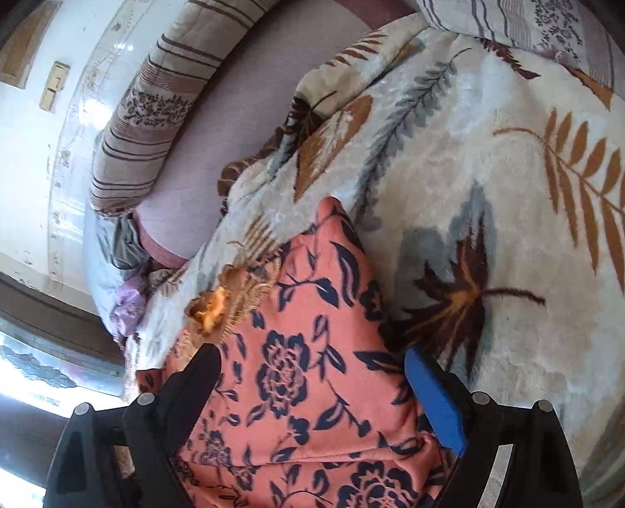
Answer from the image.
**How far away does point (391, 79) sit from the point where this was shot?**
10.8 inches

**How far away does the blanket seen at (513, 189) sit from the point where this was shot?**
4.8 inches

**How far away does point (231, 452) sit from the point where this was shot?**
7.8 inches

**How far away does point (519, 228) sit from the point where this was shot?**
4.5 inches

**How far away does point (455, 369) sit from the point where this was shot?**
4.6 inches

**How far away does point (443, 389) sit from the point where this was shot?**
2.8 inches

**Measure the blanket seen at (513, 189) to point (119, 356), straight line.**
60.9 inches

